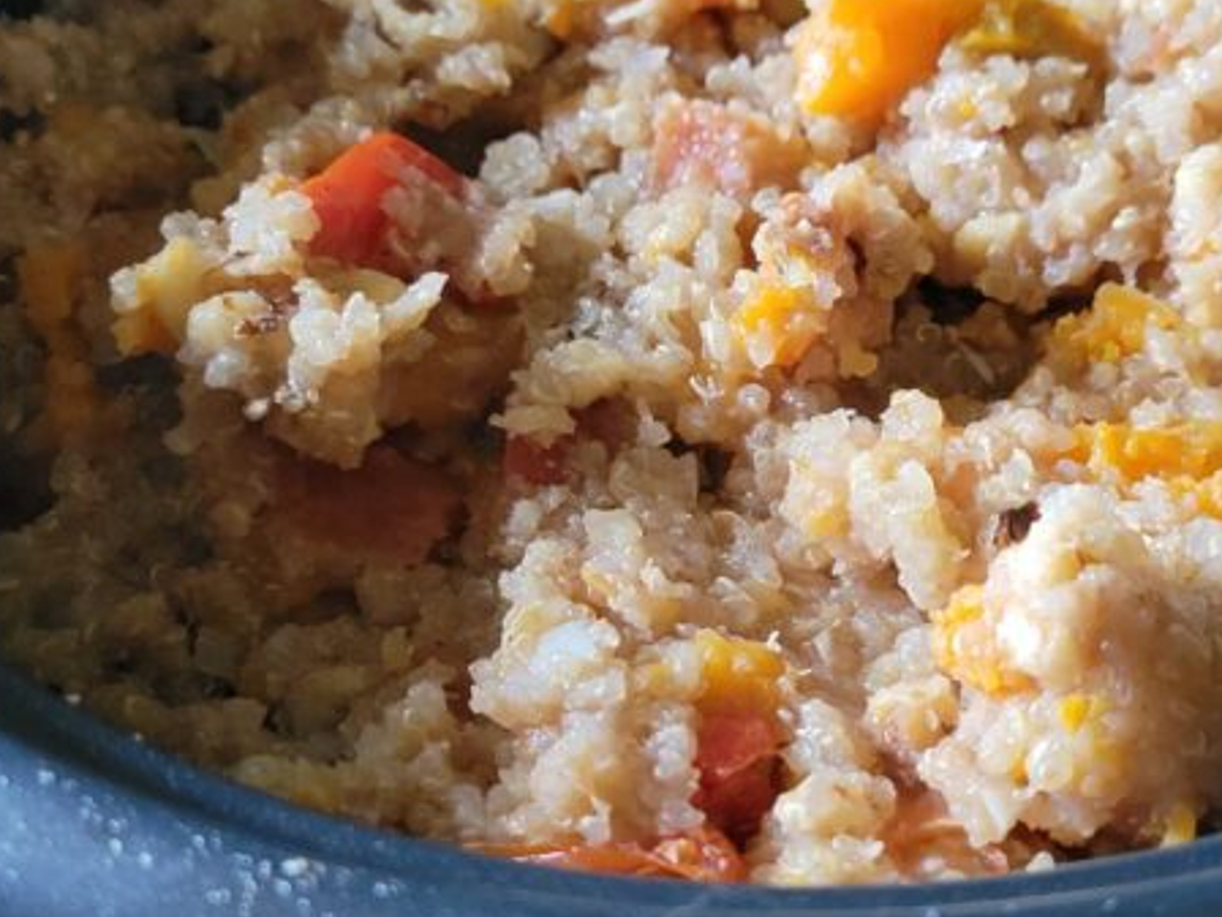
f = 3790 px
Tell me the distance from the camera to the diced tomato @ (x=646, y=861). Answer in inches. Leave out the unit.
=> 12.5
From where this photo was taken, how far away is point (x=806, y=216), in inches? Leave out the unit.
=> 14.4
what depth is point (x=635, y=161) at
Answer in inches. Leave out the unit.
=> 15.0
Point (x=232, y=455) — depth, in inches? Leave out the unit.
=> 14.2
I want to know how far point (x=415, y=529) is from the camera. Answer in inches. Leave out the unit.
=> 14.2
